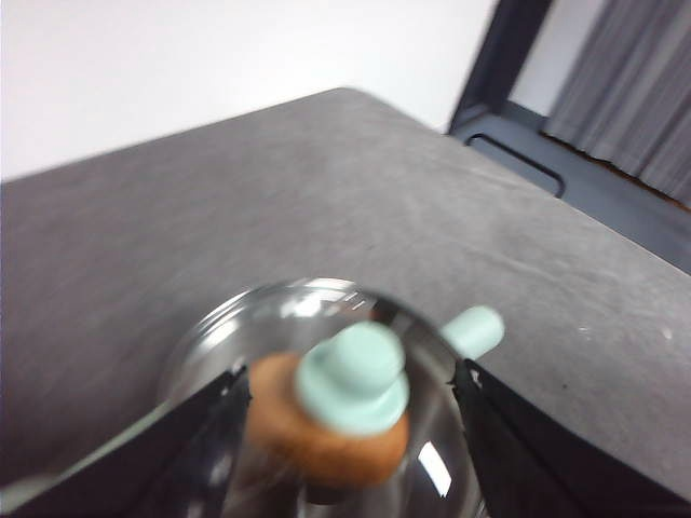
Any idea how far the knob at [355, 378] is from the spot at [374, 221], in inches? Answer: 16.1 in
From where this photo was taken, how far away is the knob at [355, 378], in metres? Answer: 0.199 m
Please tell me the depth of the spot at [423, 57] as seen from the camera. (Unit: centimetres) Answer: 107.9 cm
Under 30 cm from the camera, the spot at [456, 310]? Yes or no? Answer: no
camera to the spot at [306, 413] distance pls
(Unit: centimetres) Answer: 22.2 cm
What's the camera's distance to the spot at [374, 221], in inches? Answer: 23.5 in
